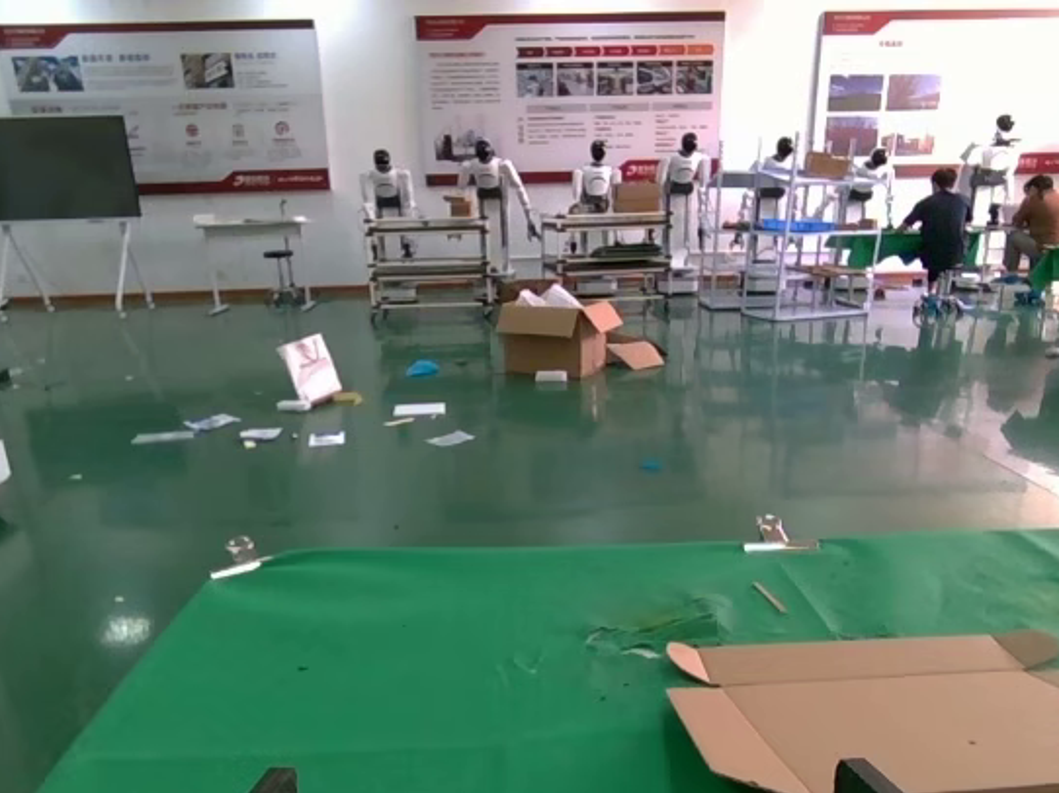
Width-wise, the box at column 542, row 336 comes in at 34 cm.
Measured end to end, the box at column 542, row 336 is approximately 57 cm.
